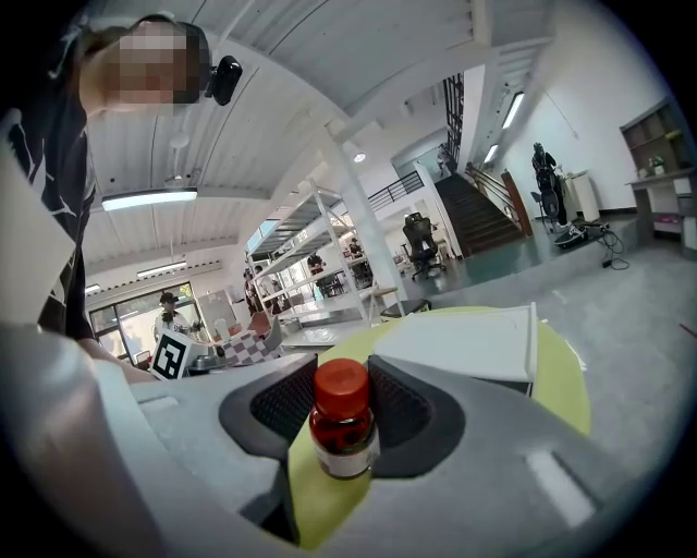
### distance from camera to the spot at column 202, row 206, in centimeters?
219.0 centimeters

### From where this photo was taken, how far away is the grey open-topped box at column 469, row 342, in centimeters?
18.0 centimeters

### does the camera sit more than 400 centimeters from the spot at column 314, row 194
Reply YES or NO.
NO

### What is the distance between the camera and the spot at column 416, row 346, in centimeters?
23.6 centimeters

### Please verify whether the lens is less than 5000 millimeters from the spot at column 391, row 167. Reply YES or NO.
NO

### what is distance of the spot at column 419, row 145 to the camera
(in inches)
222.4 inches

